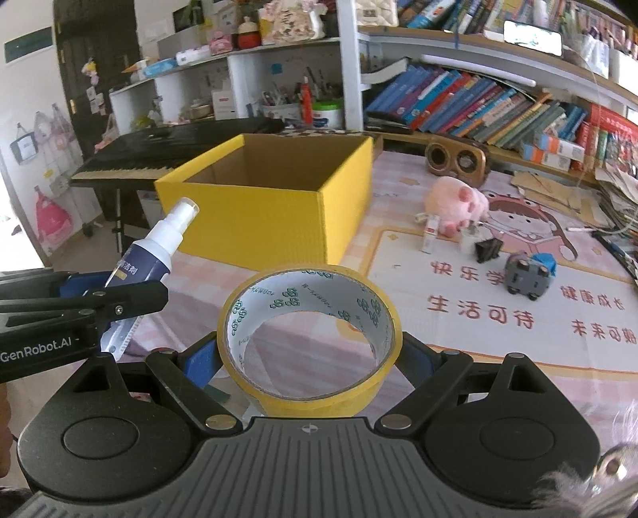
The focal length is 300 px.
What's the z-distance of the spot at pixel (219, 188) from the camera? 312 mm
What is the Euclidean distance between the spot at pixel (125, 325) and the spot at pixel (409, 432)? 165 mm
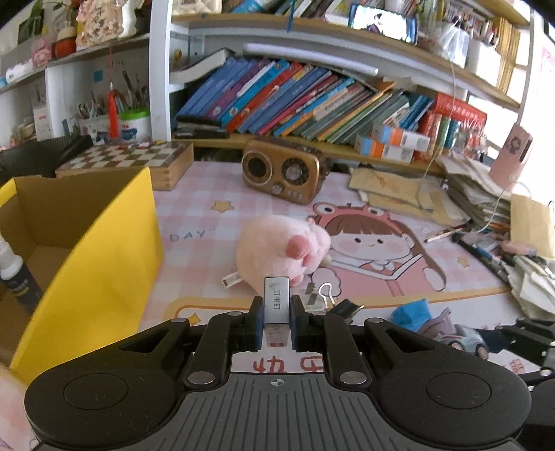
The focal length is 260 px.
What's the z-distance of the spot at pixel (293, 364) from the camera? 210 mm
What is the Euclidean distance between the spot at pixel (93, 263) and the spot at pixel (279, 150)? 316 mm
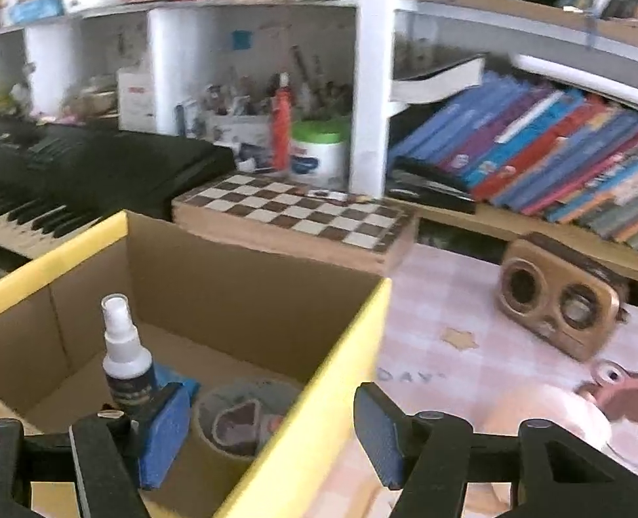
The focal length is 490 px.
What's the z-distance of the spot at pixel (397, 315) from the camera? 500 mm
What is the Euclidean distance between the spot at pixel (633, 251) and the spot at pixel (559, 326)? 268 mm
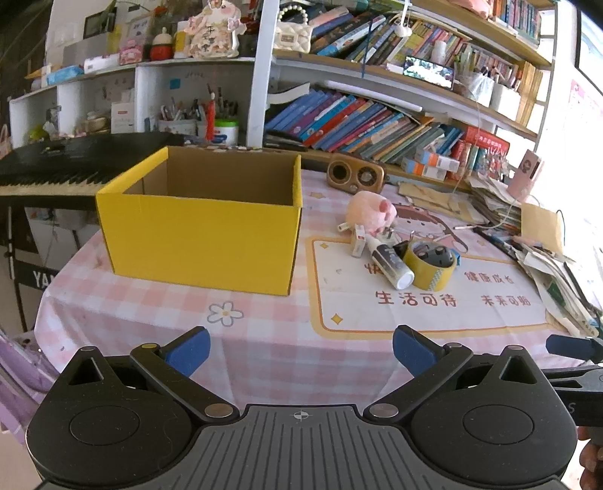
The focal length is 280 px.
What's the z-distance of the spot at pixel (319, 179) from the camera? 704 mm
What is the Euclidean distance between the spot at pixel (162, 341) and the spot at pixel (287, 287)? 161 mm
